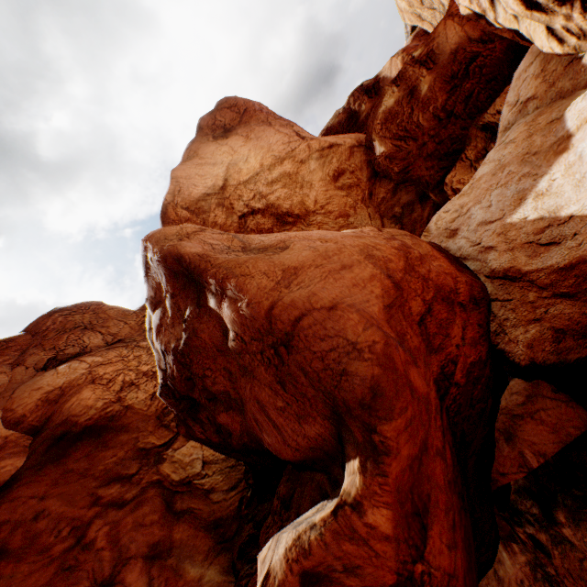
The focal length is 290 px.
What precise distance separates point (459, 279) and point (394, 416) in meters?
5.43

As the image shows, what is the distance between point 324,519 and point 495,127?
57.6 feet

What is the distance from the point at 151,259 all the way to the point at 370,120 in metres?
19.5

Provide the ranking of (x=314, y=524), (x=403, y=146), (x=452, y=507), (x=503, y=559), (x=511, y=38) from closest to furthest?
(x=314, y=524) < (x=452, y=507) < (x=503, y=559) < (x=511, y=38) < (x=403, y=146)

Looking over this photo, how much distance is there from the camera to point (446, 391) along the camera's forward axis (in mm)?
6695

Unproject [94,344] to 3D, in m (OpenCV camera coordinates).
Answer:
(-13.70, 3.51, 20.25)

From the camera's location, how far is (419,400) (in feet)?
15.3

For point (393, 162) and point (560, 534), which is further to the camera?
point (393, 162)

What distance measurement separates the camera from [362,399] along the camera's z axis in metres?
4.04

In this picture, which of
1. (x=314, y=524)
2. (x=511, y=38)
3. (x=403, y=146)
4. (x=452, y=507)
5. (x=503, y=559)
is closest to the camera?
(x=314, y=524)

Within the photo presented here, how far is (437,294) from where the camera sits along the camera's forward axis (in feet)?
21.8

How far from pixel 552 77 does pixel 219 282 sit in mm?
10350

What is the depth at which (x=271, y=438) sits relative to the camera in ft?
18.0

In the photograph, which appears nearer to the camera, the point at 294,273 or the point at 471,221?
the point at 294,273

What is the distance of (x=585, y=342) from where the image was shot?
7.47 m

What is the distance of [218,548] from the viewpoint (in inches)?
418

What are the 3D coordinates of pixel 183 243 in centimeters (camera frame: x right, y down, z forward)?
(-253, -115, 677)

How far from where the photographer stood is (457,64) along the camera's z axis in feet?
52.7

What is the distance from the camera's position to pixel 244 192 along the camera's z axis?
64.2ft

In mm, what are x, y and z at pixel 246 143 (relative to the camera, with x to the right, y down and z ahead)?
(-3400, -10794, 21125)

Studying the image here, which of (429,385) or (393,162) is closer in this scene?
(429,385)

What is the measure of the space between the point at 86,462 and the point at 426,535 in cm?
1264

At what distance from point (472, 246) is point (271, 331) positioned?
7902 millimetres
